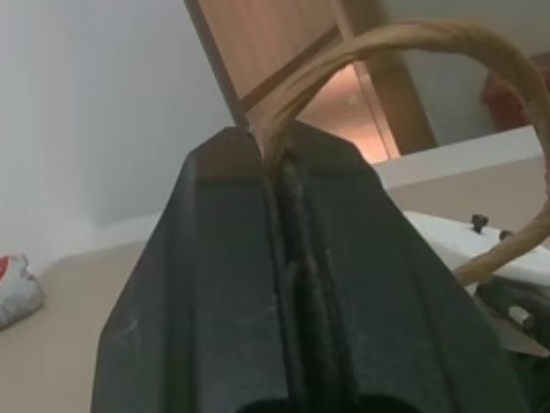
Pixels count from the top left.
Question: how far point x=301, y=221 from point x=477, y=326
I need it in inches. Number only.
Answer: 0.7

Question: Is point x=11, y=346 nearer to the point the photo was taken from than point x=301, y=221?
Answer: no

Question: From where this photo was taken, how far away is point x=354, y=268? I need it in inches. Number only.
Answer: 2.7

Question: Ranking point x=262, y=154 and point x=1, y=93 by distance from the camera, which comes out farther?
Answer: point x=1, y=93

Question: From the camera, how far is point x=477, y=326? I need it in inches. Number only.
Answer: 2.7

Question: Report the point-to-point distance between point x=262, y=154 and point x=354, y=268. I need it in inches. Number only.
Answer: 0.8

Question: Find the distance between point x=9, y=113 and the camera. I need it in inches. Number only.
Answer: 36.7

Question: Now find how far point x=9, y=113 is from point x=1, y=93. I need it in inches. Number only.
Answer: 1.0

